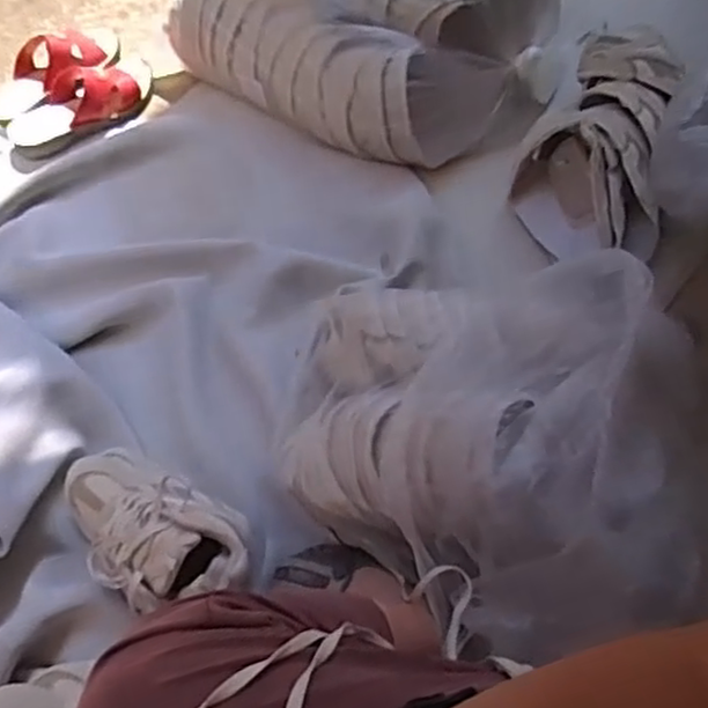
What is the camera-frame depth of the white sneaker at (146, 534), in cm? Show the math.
Edge pixels: (78, 528), (247, 528)
Real size across the view ≈ 18.1 cm
Size in the image = 247 - 78 = 169 px
Focal length ≈ 770 px
Depth = focal length × real size / size in the image = 770 × 18.1 / 169 = 82.5 cm
